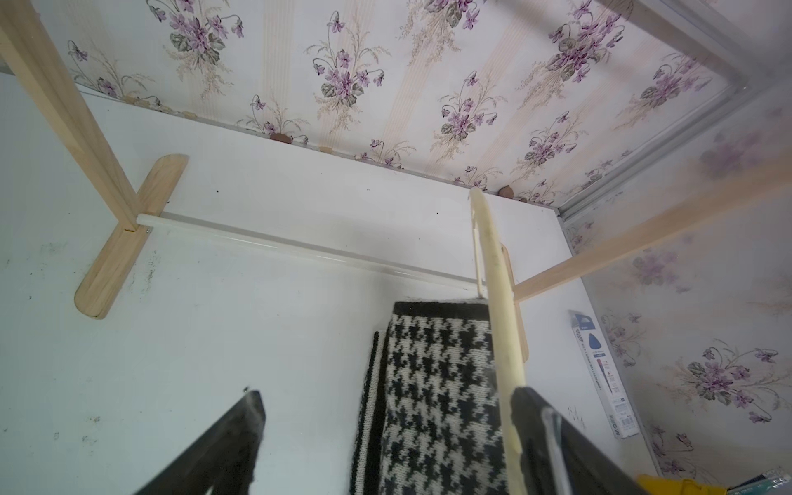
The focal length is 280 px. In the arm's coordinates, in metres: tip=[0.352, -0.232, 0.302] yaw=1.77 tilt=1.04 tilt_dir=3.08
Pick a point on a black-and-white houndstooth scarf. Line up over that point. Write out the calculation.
Black-and-white houndstooth scarf: pixel (430, 440)
Spot straight below the gripper: (290, 409)
Offset right in the image ≈ 0.107 m
Offset up in the image ≈ -0.024 m
Image right, in the arm's axes = (cos(yaw), sin(yaw)) = (cos(1.77), sin(1.77)) = (-0.198, 0.980)
Image up, in the arm's axes = (-sin(yaw), cos(yaw)) = (-0.980, -0.198)
Move = offset right * image right + offset up * image up = 0.107 * (-0.198, 0.980) + (-0.024) * (-0.980, -0.198) = (0.002, 0.110) m
Target = tip + move = (0.352, -0.232) + (0.002, 0.110) = (0.354, -0.122) m
Distance to move = sqrt(0.002^2 + 0.110^2) = 0.110 m
Lined up to begin with (within 0.02 m)? 0.110 >= 0.02, so no
